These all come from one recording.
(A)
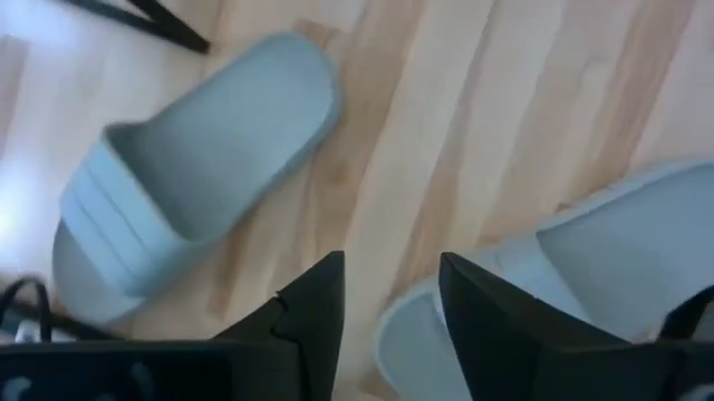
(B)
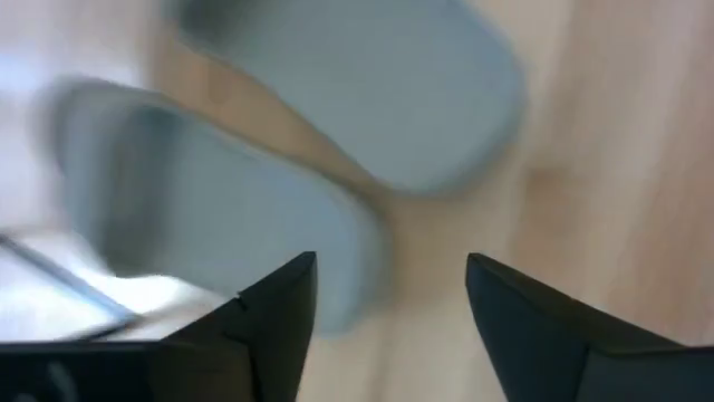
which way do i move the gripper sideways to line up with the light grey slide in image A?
left
